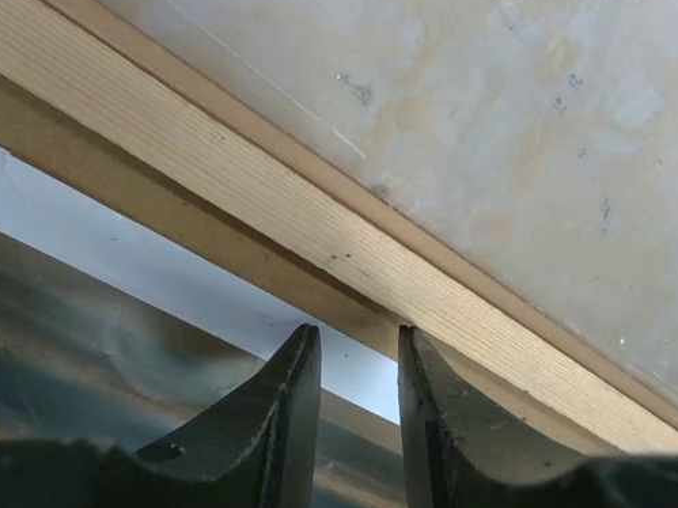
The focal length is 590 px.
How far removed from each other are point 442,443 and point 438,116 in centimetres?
9.0

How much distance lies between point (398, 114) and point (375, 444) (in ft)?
0.304

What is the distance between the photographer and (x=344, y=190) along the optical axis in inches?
5.73

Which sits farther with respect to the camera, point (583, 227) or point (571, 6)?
point (583, 227)

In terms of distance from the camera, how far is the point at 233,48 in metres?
0.129

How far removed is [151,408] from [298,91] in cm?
8.6

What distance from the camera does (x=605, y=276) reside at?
6.83 inches

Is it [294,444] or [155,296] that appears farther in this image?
[155,296]

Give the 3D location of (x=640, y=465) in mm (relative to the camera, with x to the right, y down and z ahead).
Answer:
(17, 12, 32)

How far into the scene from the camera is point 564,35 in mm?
144

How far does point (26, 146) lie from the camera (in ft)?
0.398

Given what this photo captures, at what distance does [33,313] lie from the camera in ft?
0.437

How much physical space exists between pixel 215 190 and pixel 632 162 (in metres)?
0.114

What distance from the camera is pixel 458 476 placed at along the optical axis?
0.066m

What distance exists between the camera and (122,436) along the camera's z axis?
149mm

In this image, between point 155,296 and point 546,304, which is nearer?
point 155,296

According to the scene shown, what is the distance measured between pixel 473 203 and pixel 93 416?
11.1 cm

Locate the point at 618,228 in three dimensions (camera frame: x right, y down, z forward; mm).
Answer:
(82, -7, 169)

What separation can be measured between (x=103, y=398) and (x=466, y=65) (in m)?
0.120

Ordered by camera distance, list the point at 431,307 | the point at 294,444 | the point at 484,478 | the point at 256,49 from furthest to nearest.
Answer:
the point at 431,307 → the point at 256,49 → the point at 294,444 → the point at 484,478

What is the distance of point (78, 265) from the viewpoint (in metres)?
0.132

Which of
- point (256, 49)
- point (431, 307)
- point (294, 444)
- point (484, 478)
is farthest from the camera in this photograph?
point (431, 307)

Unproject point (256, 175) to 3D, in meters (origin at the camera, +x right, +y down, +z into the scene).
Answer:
(-0.018, -0.017, 0.133)
